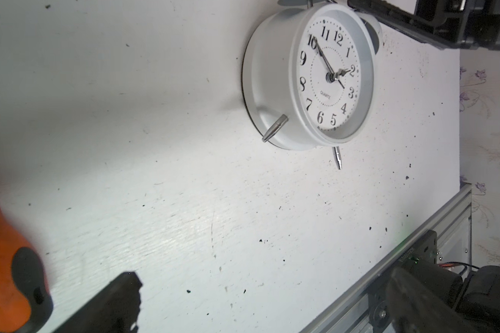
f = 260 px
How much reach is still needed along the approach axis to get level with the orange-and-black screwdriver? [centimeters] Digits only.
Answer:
1.5
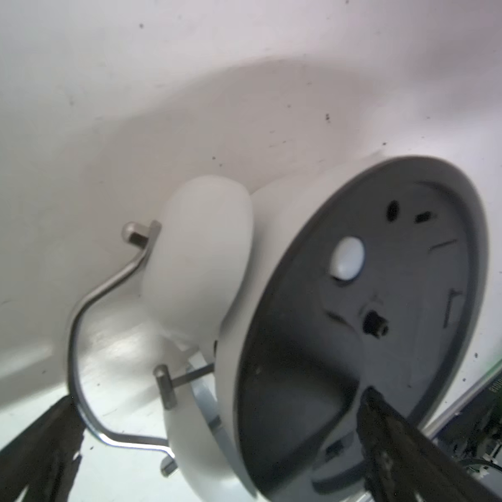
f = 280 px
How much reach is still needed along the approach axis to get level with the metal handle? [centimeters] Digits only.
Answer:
1.3
